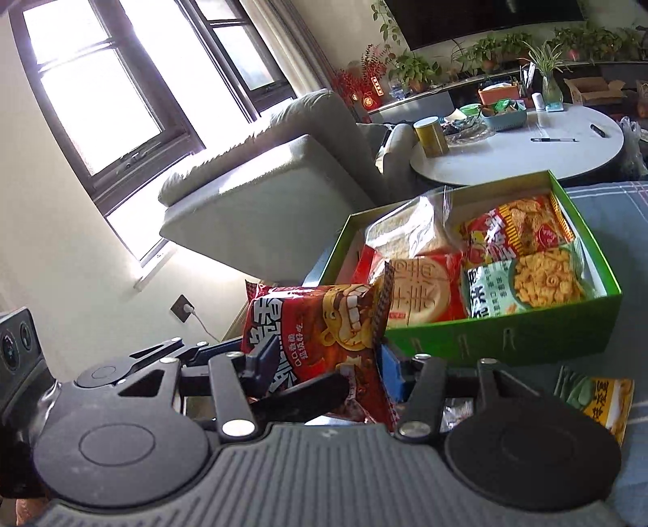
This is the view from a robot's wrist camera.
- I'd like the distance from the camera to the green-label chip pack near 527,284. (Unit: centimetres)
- 20.9cm or so.
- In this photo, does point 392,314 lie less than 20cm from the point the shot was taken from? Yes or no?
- No
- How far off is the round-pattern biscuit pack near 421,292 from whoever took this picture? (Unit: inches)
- Approximately 10.0in.
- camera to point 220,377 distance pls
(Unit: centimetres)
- 8.0cm, roughly.
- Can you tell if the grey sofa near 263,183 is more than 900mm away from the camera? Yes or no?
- No
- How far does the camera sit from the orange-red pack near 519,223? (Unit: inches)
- The depth is 10.4in.
